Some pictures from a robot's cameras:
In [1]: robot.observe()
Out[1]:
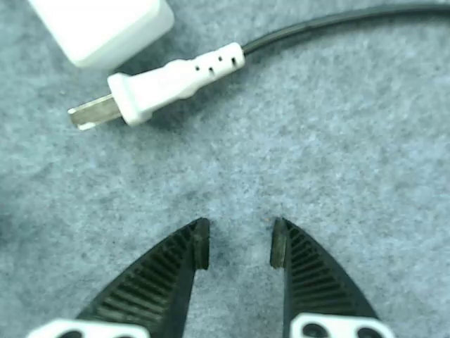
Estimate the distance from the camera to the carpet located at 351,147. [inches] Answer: 4.4 in.
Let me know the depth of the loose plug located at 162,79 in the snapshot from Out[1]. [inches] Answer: 3.5 in.
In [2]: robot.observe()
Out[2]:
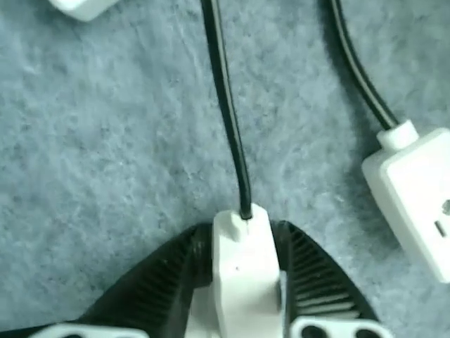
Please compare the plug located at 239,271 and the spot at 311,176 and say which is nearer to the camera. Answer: The plug located at 239,271.
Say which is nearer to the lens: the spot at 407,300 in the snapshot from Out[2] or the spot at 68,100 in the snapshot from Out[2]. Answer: The spot at 68,100 in the snapshot from Out[2].
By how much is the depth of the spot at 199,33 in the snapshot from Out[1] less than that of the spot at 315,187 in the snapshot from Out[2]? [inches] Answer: 1.0 in.
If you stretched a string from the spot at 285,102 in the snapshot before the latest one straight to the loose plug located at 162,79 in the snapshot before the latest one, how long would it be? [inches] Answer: 1.7 in.
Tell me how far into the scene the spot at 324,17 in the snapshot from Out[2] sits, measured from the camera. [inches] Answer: 4.3 in.
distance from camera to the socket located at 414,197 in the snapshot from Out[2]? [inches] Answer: 4.3 in.
